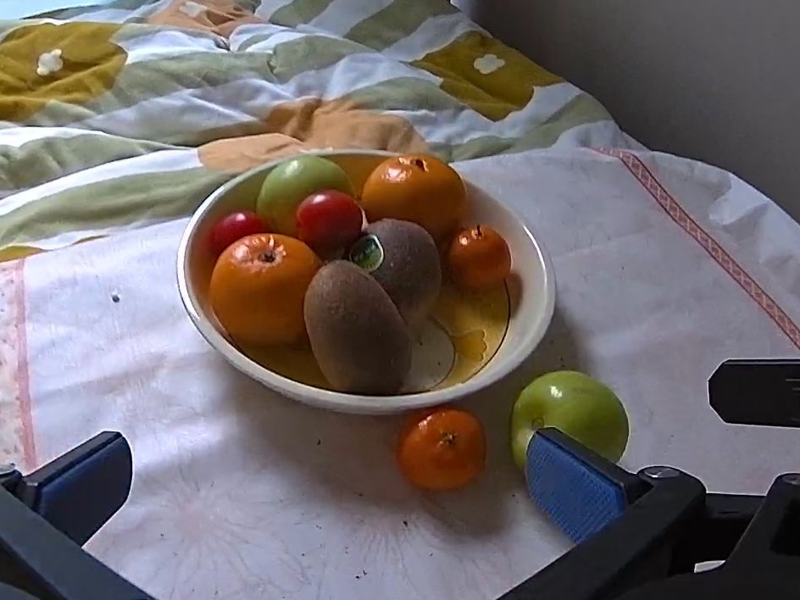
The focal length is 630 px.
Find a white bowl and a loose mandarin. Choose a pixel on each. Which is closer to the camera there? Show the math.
White bowl: at (534, 333), depth ≈ 29.8 cm
Loose mandarin: at (442, 447), depth ≈ 25.7 cm
Comparison: 25.7 < 29.8
Closer: loose mandarin
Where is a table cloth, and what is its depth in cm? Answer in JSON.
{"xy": [203, 502], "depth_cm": 26.6}
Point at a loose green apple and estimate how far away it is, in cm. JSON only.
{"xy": [572, 413], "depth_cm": 25.3}
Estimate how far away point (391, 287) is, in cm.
31.0
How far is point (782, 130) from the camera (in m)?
0.754
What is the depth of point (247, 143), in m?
0.785
